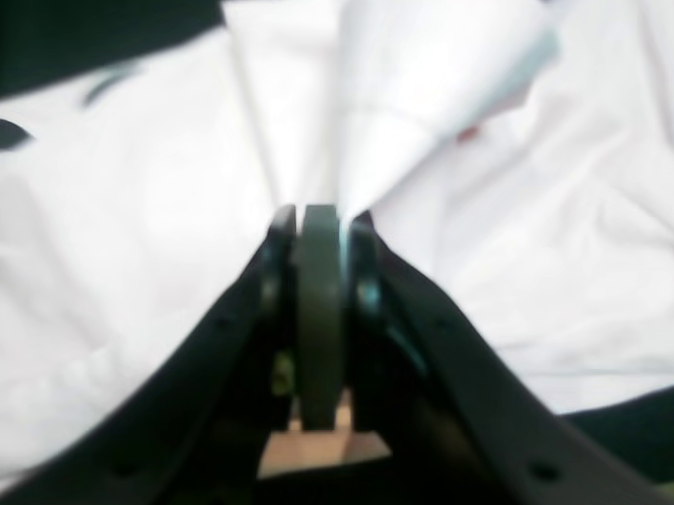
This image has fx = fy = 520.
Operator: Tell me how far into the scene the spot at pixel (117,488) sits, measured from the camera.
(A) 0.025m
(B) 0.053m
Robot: B
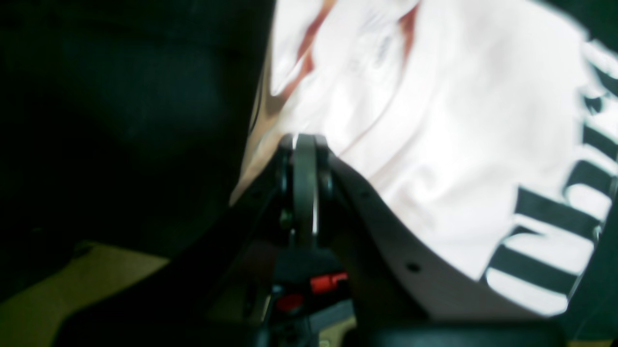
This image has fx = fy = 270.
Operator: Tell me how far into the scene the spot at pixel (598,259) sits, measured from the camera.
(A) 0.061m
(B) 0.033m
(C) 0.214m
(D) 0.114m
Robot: C
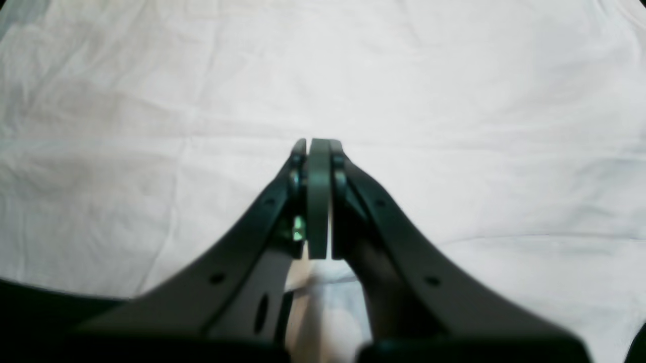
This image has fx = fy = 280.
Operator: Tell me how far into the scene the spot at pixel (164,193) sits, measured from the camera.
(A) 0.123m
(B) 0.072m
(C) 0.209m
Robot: C
